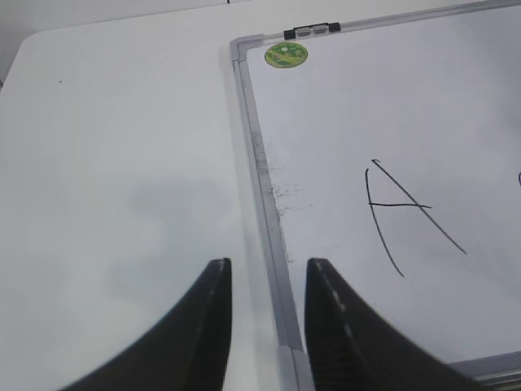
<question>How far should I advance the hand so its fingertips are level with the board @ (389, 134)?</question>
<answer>31.6 cm.</answer>
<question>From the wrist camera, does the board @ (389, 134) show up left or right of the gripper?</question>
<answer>Right.</answer>
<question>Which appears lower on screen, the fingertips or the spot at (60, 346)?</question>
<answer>The spot at (60, 346).</answer>
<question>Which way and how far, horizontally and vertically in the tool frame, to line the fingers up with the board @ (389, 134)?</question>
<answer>Right by 13.1 cm, down by 3.0 cm.</answer>
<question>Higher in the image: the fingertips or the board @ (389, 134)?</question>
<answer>The board @ (389, 134).</answer>
